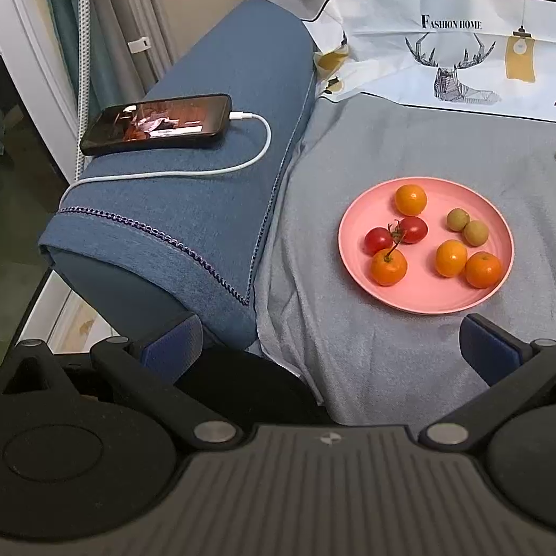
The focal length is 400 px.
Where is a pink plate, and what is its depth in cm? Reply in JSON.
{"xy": [422, 293], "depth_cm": 40.8}
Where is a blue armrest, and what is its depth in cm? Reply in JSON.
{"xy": [194, 238], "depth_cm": 31.8}
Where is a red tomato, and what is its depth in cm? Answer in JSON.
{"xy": [377, 238], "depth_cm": 43.7}
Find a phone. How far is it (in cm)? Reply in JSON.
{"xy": [191, 120], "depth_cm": 37.1}
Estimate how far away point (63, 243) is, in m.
0.280
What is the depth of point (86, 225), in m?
0.289
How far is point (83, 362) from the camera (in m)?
0.082
